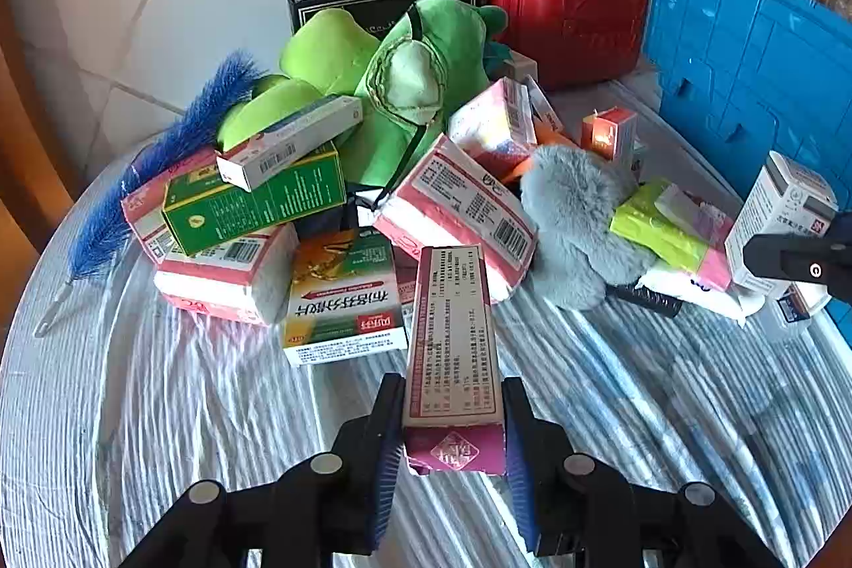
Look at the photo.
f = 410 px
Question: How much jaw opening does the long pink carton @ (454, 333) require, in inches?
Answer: 1 in or so.

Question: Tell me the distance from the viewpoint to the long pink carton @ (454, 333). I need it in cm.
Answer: Depth: 13 cm.

